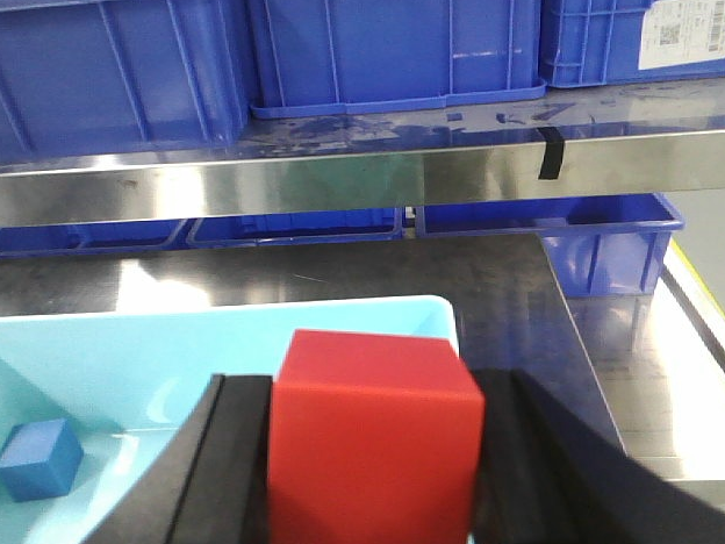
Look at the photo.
The spot at [244, 356] or the spot at [390, 54], which one's closer? Answer: It looks like the spot at [244, 356] is nearer.
Could you estimate how far the spot at [658, 456] is from the camera? In m, please. Answer: 0.827 meters or so.
Please give distance of the spot at [428, 451] from the spot at [102, 212]. In m, please. Answer: I get 0.574 meters.
